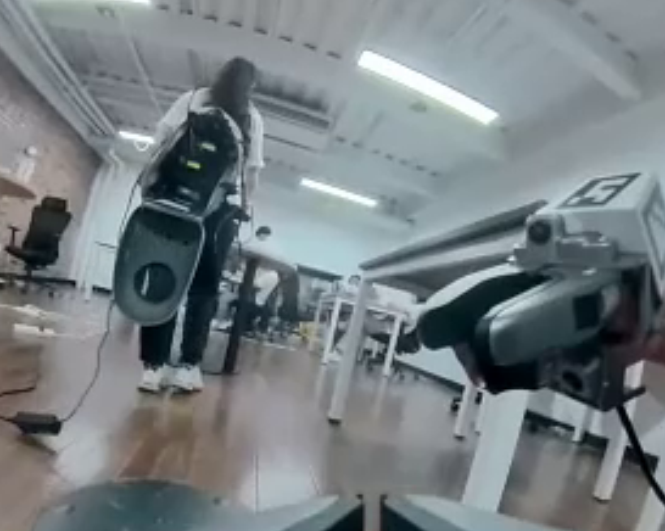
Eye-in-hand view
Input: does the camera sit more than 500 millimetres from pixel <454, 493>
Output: Yes.
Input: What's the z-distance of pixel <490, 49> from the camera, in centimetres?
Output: I'd estimate 263.5 centimetres.
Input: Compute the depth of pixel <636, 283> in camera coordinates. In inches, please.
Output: Looks like 6.8 inches.
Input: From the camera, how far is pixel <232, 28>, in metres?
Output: That's 3.087 metres.
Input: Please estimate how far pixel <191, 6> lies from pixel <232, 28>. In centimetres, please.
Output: They're about 40.7 centimetres apart.
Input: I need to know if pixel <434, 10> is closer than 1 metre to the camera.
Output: No.
